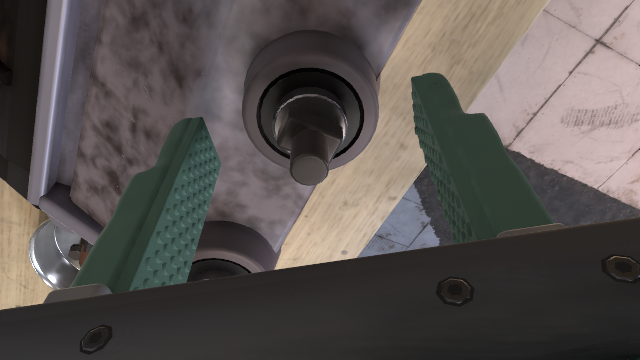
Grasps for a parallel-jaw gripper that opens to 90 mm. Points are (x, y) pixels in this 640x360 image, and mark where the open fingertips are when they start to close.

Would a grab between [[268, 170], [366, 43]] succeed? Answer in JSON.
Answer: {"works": true}

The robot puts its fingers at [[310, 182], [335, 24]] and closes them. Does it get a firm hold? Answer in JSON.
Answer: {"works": true}

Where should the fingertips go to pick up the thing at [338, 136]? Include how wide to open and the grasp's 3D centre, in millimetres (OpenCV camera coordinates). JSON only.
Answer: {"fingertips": [[223, 73], [389, 152]], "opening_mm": 63, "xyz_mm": [-3, -22, 153]}

